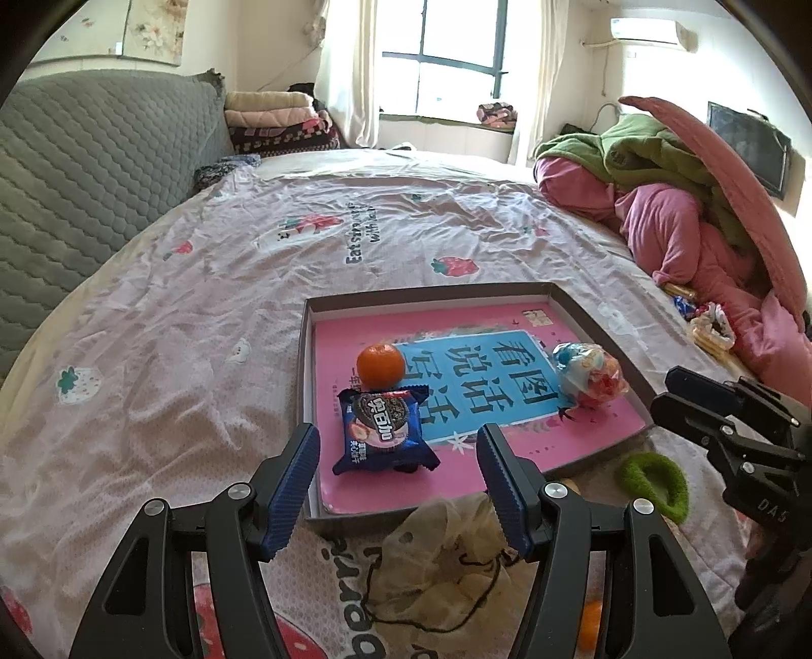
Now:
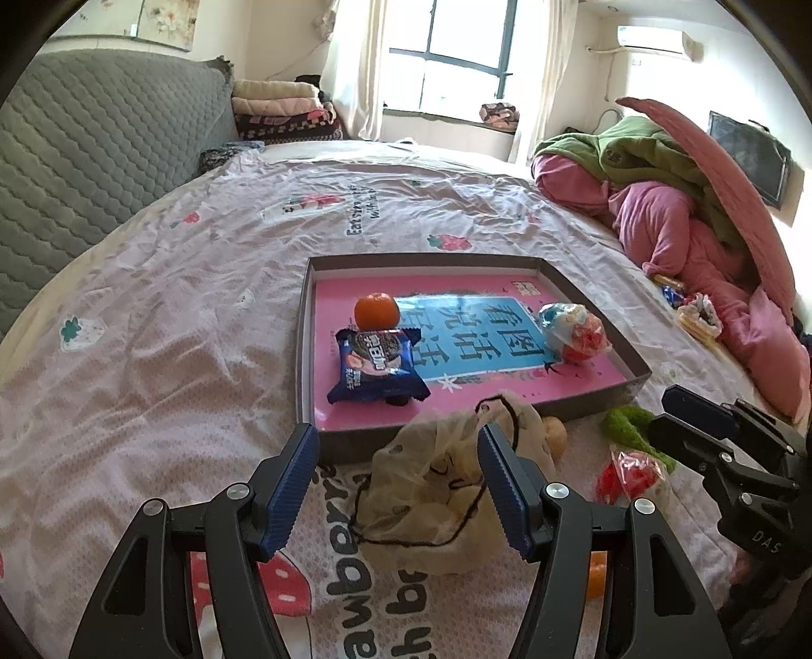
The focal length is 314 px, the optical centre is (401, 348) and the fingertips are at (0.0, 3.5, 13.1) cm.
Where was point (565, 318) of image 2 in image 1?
[581, 362]
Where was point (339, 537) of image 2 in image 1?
[353, 615]
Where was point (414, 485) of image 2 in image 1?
[425, 570]
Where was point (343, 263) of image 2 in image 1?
[343, 303]
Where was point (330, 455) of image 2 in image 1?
[340, 528]
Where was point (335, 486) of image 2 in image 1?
[346, 565]
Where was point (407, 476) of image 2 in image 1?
[418, 563]
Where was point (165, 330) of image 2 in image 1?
[161, 387]
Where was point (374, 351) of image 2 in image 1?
[379, 417]
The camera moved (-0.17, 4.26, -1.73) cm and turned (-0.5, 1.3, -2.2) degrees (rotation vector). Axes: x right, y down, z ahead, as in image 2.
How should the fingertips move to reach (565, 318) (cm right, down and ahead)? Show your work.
Same point in image 1: (581, 362)
Lens distortion: too large to triangulate
Estimated depth ≈ 25.1 cm
Right of the camera ≈ 14.5 cm
Down from the camera ≈ -2.7 cm
From the fingertips = (right, down, depth) − fingertips = (14.5, -2.7, 25.1) − (0.0, 3.5, 13.1) = (14.5, -6.2, 12.0) cm
Between the fingers? no
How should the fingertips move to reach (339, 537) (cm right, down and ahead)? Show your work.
Same point in image 1: (353, 615)
Lens distortion: too large to triangulate
Estimated depth ≈ 13.8 cm
Right of the camera ≈ -3.2 cm
Down from the camera ≈ 9.7 cm
From the fingertips = (right, down, depth) − fingertips = (-3.2, 9.7, 13.8) − (0.0, 3.5, 13.1) = (-3.2, 6.2, 0.7) cm
Between the fingers? no
